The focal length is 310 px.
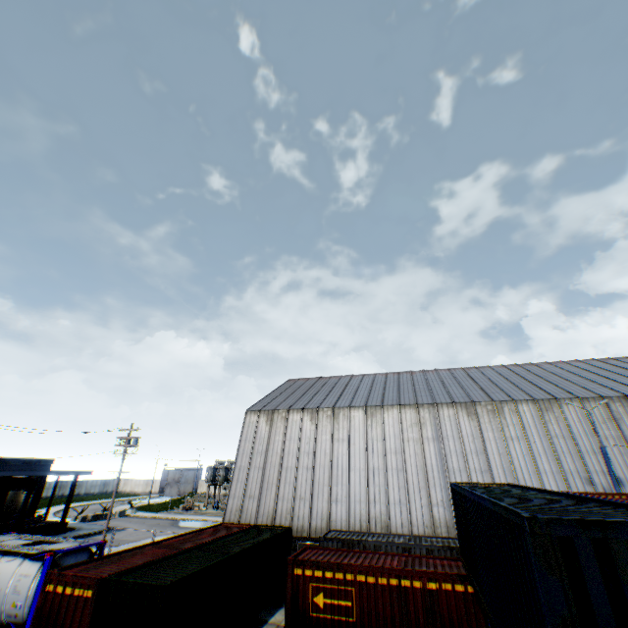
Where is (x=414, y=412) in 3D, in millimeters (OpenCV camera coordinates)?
(8353, 8190, 26078)

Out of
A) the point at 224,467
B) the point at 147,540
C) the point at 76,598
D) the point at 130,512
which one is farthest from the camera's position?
the point at 224,467

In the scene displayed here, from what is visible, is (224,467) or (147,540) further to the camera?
(224,467)

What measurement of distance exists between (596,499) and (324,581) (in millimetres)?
10914

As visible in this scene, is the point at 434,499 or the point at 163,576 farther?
the point at 434,499

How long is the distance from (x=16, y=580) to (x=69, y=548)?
205cm

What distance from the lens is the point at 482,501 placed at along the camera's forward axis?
7.34 m

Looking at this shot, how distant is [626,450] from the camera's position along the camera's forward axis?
2077cm

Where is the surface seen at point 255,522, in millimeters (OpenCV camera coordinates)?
(-4518, 16135, 24297)

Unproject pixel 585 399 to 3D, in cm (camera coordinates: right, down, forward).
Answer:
(2008, 635, 2323)

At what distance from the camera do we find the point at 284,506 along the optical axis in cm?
2442

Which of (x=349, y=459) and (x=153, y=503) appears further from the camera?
(x=153, y=503)

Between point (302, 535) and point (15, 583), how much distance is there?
15.9 m

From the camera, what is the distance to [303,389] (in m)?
36.5

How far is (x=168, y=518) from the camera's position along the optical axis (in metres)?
44.0

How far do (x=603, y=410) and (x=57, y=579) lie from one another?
32224 mm

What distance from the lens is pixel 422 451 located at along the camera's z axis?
24000mm

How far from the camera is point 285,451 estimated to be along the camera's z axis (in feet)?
88.8

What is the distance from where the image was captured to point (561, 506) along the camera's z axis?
250 inches

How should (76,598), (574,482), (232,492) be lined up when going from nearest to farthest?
(76,598)
(574,482)
(232,492)

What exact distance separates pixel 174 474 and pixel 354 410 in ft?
230

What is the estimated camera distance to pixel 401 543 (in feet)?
55.3

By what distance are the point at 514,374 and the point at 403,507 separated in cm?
1853
